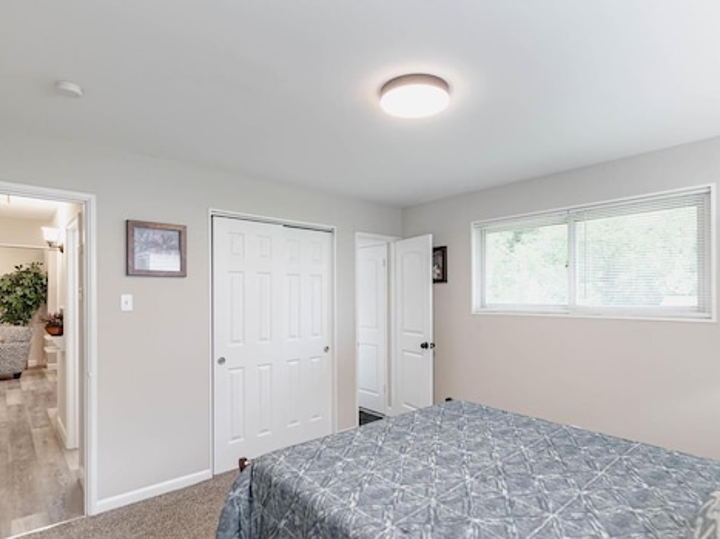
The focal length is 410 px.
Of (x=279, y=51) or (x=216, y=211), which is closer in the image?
(x=279, y=51)

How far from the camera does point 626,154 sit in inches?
115

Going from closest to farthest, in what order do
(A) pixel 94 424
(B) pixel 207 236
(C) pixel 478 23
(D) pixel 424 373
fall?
(C) pixel 478 23, (A) pixel 94 424, (B) pixel 207 236, (D) pixel 424 373

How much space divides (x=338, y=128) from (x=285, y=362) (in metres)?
2.10

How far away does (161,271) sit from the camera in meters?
2.93

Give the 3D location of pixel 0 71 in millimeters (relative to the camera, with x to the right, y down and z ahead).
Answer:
(-1548, -847, 1871)

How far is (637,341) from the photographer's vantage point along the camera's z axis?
284 centimetres

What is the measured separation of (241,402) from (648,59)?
11.0ft

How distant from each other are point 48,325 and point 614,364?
5.88 m

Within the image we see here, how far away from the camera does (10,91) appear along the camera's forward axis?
204 cm

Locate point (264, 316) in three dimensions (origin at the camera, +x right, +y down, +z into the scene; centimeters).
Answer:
(-81, 41, 354)

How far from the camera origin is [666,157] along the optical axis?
2.77 meters

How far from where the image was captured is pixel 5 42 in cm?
166

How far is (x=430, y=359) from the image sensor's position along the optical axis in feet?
13.1

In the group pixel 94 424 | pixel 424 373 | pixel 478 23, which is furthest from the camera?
pixel 424 373

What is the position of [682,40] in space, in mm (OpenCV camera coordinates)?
(1244, -877, 1622)

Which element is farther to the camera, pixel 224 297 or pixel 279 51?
pixel 224 297

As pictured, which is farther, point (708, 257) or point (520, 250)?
point (520, 250)

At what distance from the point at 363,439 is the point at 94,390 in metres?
1.79

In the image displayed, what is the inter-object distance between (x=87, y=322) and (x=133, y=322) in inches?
10.2

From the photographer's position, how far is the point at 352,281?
4103 mm

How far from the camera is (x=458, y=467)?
65.4 inches

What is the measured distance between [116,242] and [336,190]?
6.07 feet
